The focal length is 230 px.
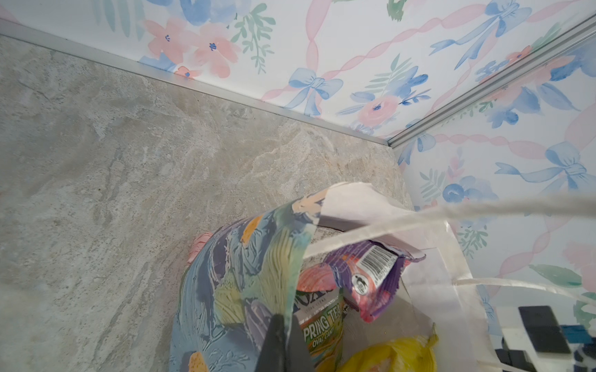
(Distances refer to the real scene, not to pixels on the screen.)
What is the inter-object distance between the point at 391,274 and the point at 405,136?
81.6 centimetres

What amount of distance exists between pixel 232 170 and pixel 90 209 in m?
0.193

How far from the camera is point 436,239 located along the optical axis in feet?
0.703

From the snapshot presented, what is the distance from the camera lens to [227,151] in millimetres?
399

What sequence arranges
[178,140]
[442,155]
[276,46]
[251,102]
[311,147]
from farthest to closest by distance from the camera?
[442,155], [311,147], [251,102], [276,46], [178,140]

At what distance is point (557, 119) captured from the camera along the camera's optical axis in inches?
25.10

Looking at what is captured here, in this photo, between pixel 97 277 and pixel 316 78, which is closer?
pixel 97 277

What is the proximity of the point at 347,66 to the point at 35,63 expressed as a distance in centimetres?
50.7

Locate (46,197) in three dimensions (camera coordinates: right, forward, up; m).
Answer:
(-0.265, 0.229, -0.011)

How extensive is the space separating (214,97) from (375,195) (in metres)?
0.369

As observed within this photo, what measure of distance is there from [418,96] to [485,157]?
27.6 cm

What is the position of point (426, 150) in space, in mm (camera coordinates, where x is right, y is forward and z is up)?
(459, 858, 118)

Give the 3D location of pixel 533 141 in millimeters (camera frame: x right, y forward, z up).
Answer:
(639, 667, 113)

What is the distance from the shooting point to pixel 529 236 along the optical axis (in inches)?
26.00

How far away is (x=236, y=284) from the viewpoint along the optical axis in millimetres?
120

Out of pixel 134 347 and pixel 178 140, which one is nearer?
pixel 134 347

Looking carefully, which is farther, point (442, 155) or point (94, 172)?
point (442, 155)

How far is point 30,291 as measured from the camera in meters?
0.199

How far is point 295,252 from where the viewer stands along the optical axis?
0.089 metres

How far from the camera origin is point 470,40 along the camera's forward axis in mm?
561

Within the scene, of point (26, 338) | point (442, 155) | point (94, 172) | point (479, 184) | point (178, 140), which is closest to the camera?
point (26, 338)

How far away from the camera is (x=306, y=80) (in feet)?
1.714

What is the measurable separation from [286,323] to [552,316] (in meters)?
0.313
